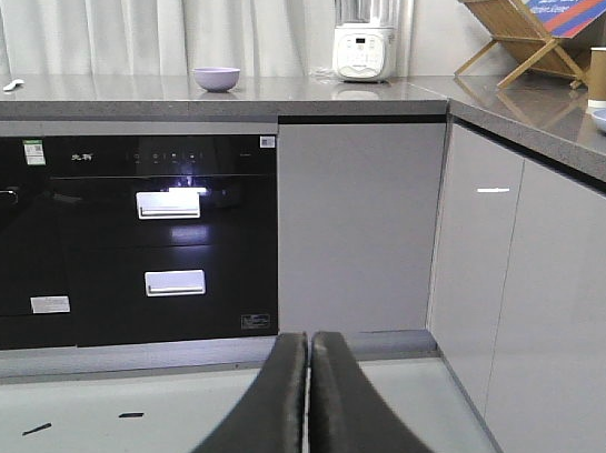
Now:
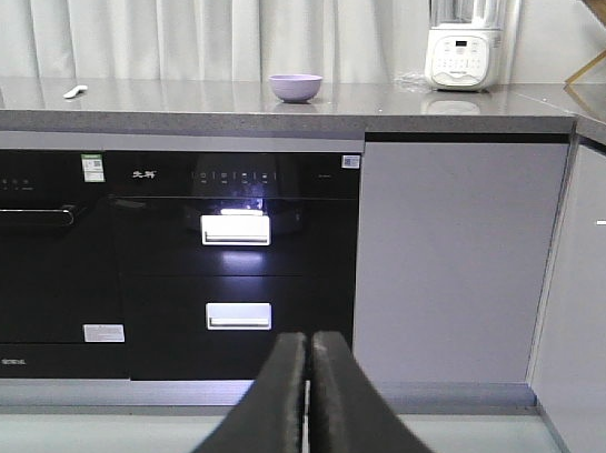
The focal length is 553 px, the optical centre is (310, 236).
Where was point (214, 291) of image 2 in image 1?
[151, 261]
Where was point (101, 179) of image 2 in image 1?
[43, 162]
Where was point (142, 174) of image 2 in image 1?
[81, 157]
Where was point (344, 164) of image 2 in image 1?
[261, 144]
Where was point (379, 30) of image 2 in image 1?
[293, 29]
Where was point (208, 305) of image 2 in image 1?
[146, 274]
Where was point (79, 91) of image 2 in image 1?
[16, 85]
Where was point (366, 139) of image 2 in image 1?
[279, 122]
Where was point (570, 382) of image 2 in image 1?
[455, 318]
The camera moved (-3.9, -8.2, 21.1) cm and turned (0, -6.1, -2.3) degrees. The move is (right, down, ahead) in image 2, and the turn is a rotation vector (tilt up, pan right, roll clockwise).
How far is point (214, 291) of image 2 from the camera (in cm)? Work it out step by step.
In image 1: (151, 261)
Lens distortion: small
Without the rotation = (151, 261) rotated by (0, 6.1, 2.3) degrees = (212, 255)
Shift in y = 255 - 291 = -36 px
Pixels from centre = 255 - 236 = 19 px
Depth = (focal length × move down - pixels from centre × move ahead) / shift = (553 × (-8.2) - 19 × 21.1) / (-36) = (-4534.6 - 400.9) / (-36) = -4935.5 / (-36) = 137.1 cm
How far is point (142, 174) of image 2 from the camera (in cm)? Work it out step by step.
In image 1: (81, 157)
Lens distortion: small
Without the rotation = (81, 157) rotated by (0, 6.1, 2.3) degrees = (150, 152)
Shift in y = 152 - 174 = -22 px
Pixels from centre = 152 - 236 = -84 px
Depth = (focal length × move down - pixels from centre × move ahead) / shift = (553 × (-8.2) - (-84) × 21.1) / (-22) = (-4534.6 - (-1772.4)) / (-22) = -2762.2 / (-22) = 125.6 cm
